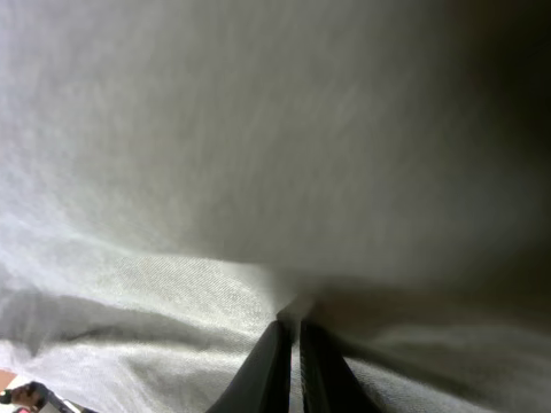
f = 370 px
Q: Camera distance of point (204, 221)?
[A] 2 in
[B] 4 in
[C] 7 in
A: B
Q: i need the depth for point (217, 208)
[A] 2 in
[B] 4 in
A: B
Q: Please report the distance between the lens and point (444, 265).
A: 3 in
Q: what is distance of point (405, 396) to the camera
[A] 4 in
[B] 7 in
A: A
Q: Would you say point (511, 188) or point (139, 356) is farther from the camera?
[A] point (511, 188)
[B] point (139, 356)
A: B
Q: Find out if point (448, 182) is farther than 1 in from the camera
[A] Yes
[B] No
A: A
Q: What's the as-the-crow-flies distance from point (444, 265) to point (217, 208)?
[A] 4 in
[B] 2 in
A: B
Q: Using depth, how far is point (204, 221) from point (511, 188)?
[A] 20 in
[B] 5 in
[C] 3 in
[D] 10 in
A: C
